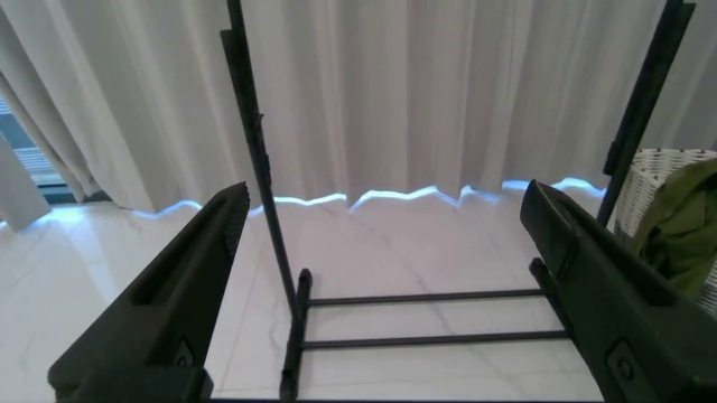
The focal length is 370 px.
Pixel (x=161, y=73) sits one hundred twenty-four centimetres from the camera.
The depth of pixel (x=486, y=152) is one hundred forty-two centimetres.
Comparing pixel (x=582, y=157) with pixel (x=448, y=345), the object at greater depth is pixel (x=582, y=157).
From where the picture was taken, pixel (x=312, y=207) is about one hundred fifty-two centimetres away.
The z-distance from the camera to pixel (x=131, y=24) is one hundred seventeen centimetres.
